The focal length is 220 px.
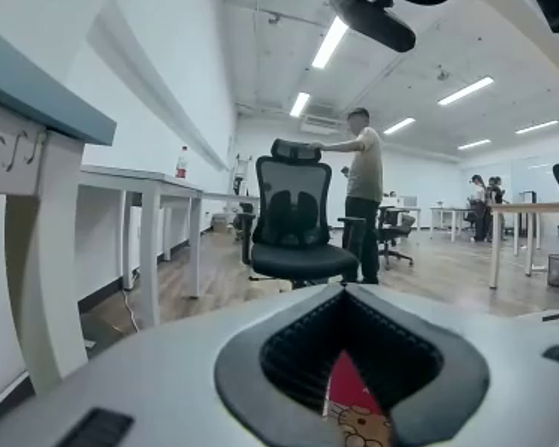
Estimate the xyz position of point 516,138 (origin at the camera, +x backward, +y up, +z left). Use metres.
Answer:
(-3.221, 1.814, -5.619)

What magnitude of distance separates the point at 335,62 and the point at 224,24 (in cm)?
197.5

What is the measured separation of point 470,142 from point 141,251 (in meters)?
6.513

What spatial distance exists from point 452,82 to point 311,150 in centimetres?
387.4

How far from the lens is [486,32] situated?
151.4 centimetres

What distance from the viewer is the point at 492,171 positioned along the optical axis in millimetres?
3752

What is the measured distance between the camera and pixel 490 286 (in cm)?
139.1

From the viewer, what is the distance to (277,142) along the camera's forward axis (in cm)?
152.8

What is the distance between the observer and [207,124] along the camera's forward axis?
3026mm

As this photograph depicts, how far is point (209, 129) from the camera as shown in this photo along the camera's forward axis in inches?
126.51

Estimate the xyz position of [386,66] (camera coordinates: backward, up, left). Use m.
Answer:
(-3.031, 2.769, -1.782)

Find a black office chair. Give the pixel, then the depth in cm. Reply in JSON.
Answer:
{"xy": [299, 222], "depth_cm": 146.8}

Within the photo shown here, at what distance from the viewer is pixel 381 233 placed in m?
2.595

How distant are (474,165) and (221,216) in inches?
254.23

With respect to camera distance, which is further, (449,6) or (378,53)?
(378,53)

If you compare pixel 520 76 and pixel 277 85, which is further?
pixel 277 85

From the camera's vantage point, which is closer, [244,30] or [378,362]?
[378,362]

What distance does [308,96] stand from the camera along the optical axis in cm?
407.7
